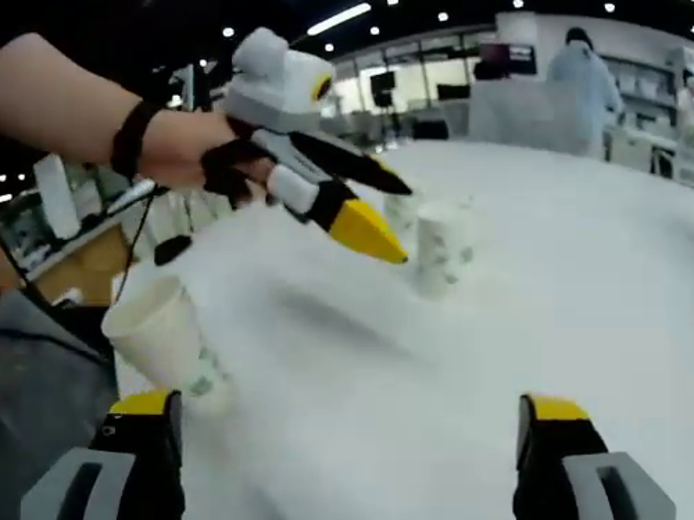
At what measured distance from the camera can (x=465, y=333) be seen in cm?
23.2

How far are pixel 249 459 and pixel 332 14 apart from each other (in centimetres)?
524.3

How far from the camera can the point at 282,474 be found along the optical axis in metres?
0.15

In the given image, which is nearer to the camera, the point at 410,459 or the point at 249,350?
the point at 410,459

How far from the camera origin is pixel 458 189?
548mm

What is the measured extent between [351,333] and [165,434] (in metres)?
0.20

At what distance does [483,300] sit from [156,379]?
0.948ft

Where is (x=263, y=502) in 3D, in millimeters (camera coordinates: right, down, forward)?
(-53, 151, 131)

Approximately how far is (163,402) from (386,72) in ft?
16.84

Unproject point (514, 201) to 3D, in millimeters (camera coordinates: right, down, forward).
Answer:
(295, -104, 454)

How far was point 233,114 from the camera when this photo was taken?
0.20 m

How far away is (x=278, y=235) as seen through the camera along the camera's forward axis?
0.50 meters

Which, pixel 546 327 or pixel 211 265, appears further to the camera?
pixel 211 265

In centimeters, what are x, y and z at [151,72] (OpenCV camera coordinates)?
(-329.6, -320.9, 341.4)

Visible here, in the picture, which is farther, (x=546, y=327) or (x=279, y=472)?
(x=546, y=327)

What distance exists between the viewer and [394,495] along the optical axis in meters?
0.13

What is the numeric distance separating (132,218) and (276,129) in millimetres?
1915

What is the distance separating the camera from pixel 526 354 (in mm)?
195

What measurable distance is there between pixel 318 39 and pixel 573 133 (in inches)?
219.85

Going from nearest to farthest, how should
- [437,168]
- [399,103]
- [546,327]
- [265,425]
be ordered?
[265,425], [546,327], [437,168], [399,103]

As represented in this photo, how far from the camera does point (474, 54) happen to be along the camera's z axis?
4018 mm

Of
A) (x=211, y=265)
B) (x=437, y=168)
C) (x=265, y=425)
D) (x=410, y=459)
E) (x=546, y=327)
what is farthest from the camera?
(x=437, y=168)

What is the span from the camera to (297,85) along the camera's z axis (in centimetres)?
18.2
